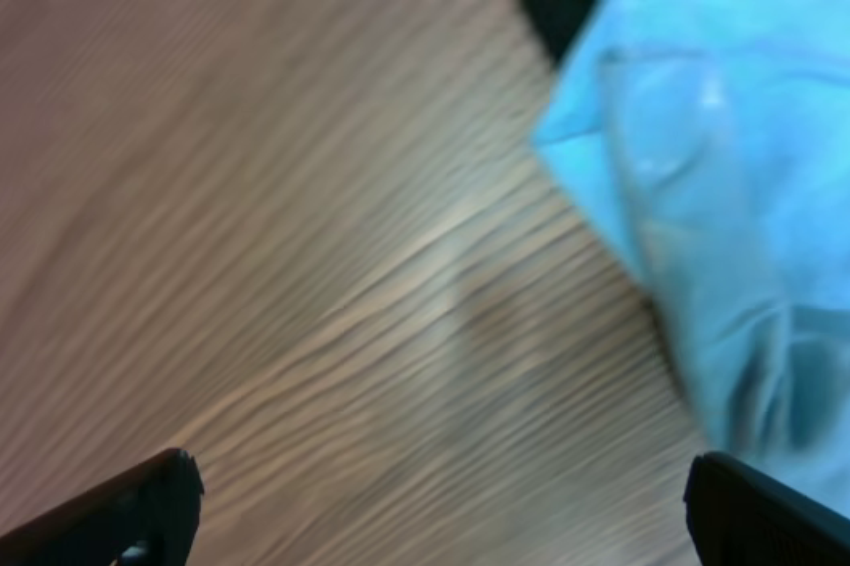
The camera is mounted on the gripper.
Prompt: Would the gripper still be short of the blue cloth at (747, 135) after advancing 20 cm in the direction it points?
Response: No.

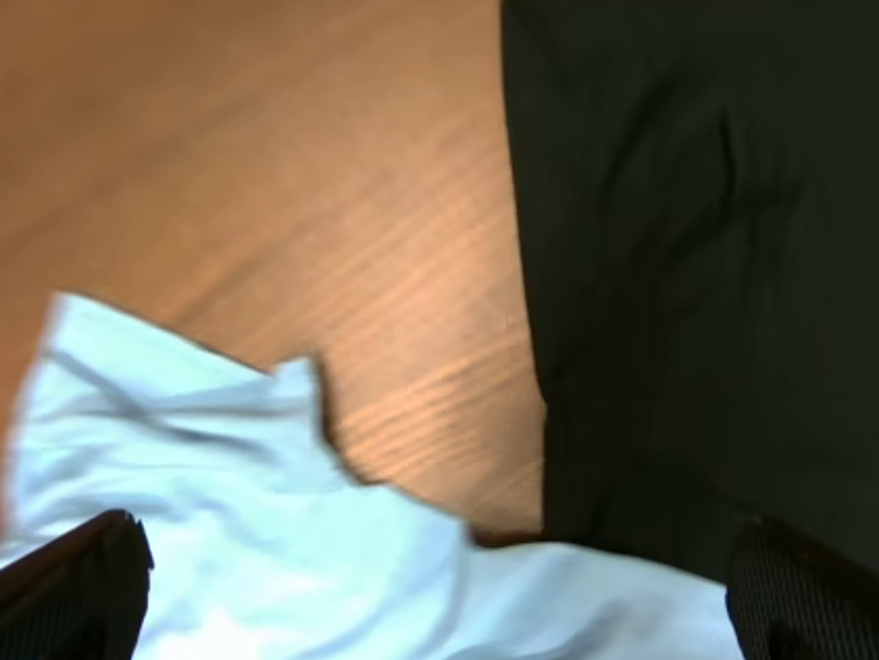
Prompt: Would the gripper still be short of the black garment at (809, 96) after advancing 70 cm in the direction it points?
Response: No.

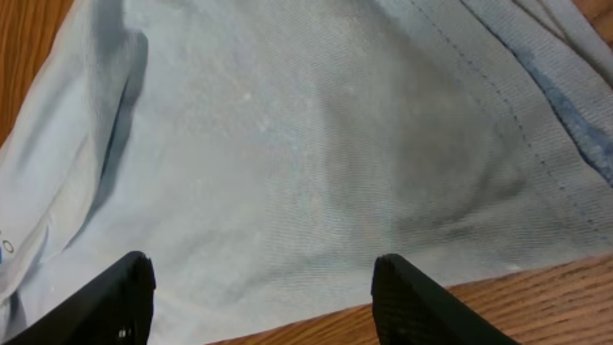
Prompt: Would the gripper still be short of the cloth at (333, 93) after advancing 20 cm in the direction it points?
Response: No.

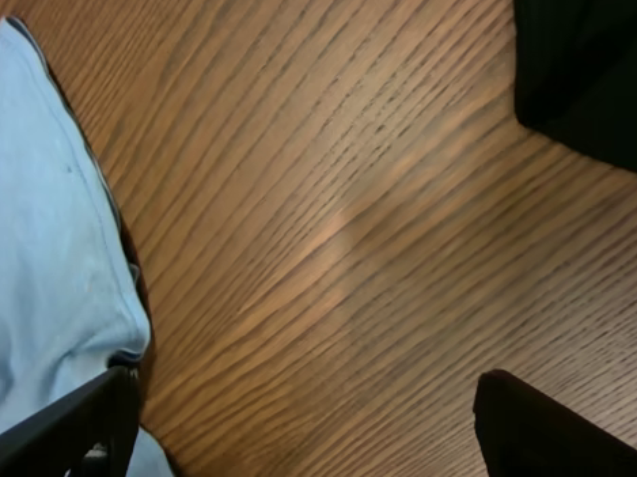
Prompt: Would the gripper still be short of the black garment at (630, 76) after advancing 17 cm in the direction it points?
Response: No.

